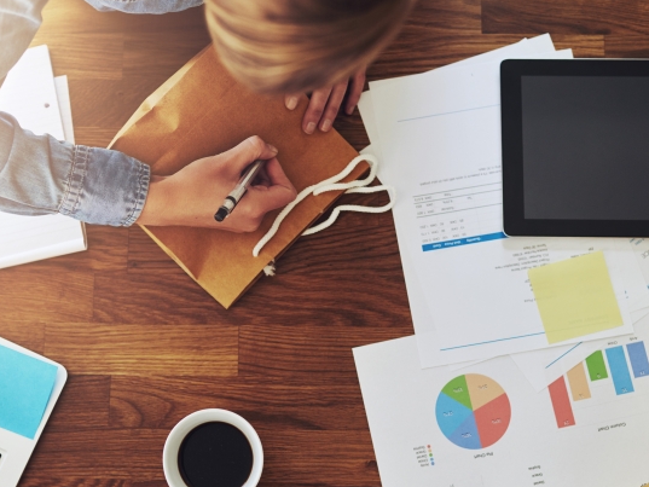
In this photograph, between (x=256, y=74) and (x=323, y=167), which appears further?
(x=323, y=167)

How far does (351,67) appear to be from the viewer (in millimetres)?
564

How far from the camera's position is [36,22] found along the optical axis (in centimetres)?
73

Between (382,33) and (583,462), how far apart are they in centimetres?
58

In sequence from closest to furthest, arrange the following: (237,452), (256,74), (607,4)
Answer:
(256,74) < (237,452) < (607,4)

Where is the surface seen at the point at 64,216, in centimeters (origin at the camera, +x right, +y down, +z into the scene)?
(-33, -3, 84)

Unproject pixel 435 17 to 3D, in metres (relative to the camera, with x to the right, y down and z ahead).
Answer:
(0.14, -0.29, 0.90)

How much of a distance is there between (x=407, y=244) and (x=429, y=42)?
0.27 metres

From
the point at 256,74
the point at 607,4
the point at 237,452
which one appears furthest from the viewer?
the point at 607,4

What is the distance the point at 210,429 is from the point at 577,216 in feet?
1.70

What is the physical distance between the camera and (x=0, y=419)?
0.79m

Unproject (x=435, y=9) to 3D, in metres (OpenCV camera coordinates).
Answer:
(0.14, -0.31, 0.90)

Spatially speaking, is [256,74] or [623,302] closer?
[256,74]

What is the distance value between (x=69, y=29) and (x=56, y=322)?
1.25 feet

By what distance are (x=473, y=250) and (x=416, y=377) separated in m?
0.17

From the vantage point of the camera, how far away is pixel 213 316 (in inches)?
33.0

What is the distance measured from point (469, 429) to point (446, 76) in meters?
0.45

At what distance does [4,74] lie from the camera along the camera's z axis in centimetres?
74

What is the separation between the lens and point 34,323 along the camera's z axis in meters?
0.83

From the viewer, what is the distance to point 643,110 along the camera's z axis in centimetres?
86

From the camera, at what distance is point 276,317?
2.76ft

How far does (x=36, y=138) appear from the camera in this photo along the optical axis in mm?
784
